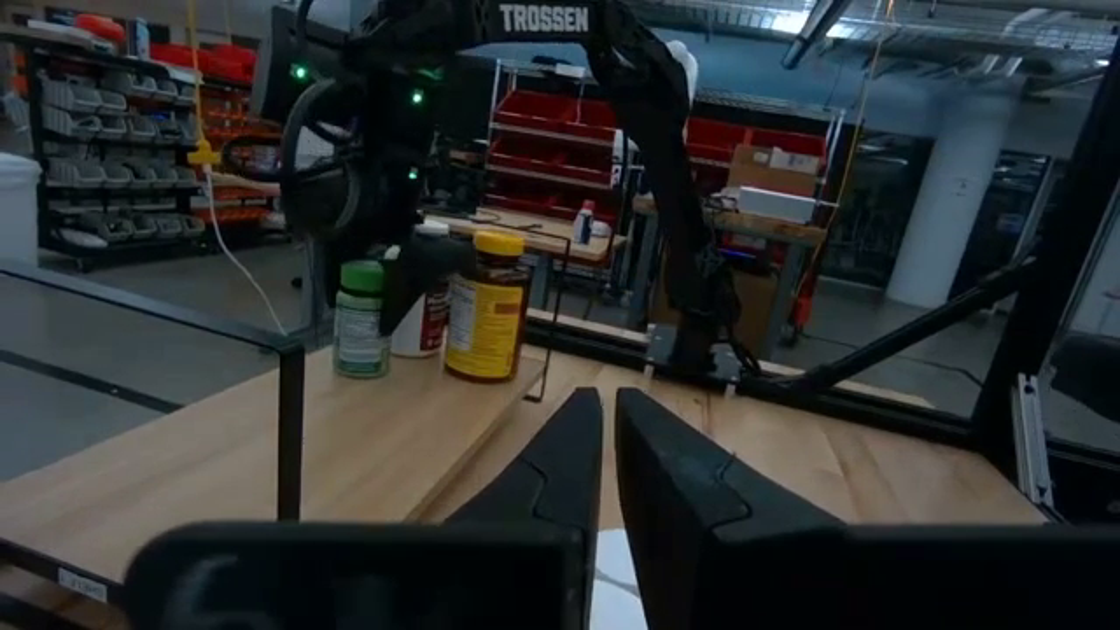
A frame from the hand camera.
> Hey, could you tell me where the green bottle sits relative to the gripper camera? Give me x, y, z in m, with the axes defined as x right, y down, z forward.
[-0.173, 0.018, 0.478]
